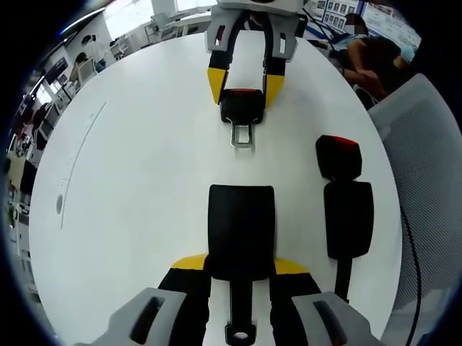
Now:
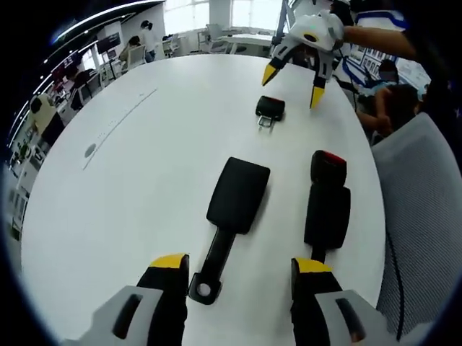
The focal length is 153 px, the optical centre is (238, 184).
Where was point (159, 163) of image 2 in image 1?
[131, 207]
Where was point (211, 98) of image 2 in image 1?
[169, 95]
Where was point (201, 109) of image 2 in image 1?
[161, 114]
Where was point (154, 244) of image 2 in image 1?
hidden
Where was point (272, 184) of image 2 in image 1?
[280, 199]
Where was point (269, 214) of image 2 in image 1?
[286, 239]
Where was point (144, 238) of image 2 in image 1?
hidden
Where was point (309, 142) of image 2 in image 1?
[307, 125]
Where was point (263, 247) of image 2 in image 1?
hidden
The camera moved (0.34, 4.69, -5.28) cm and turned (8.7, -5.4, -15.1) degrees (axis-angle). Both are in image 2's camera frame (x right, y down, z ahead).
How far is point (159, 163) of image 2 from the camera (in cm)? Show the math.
Match in image 1: (131, 207)
Lens distortion: too large to triangulate
Depth by eye ~ 19.8 cm
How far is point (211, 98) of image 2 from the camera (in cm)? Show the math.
Match in image 1: (169, 95)
Lens distortion: too large to triangulate
Depth by eye ~ 27.9 cm
